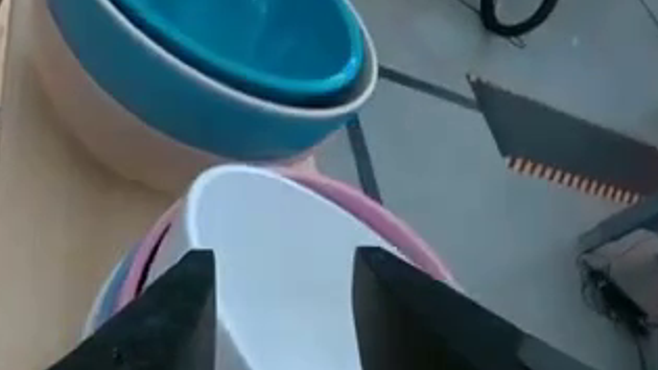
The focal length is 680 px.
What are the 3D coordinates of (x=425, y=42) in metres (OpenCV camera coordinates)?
(0.392, -0.606, 2.961)

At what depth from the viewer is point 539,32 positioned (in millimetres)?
3772

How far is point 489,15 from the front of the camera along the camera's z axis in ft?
11.11

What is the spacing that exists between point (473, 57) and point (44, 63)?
9.813 feet

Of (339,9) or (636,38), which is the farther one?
(636,38)

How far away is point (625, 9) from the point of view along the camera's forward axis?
194.34 inches

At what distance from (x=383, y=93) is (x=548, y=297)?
89.6 centimetres

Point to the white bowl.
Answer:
(274, 299)

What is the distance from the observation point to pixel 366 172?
2.20 meters

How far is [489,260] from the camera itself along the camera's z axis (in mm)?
2355

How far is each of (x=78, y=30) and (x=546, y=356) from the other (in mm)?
242

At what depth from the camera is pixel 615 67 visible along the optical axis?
13.520 feet

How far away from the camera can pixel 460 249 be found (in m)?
2.29

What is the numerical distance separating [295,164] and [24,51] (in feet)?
0.52

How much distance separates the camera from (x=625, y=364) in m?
2.48

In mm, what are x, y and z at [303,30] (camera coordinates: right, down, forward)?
(-14, -80, 351)

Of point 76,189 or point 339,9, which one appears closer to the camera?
point 76,189

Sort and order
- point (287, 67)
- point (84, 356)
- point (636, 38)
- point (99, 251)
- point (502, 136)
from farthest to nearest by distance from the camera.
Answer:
1. point (636, 38)
2. point (502, 136)
3. point (287, 67)
4. point (99, 251)
5. point (84, 356)
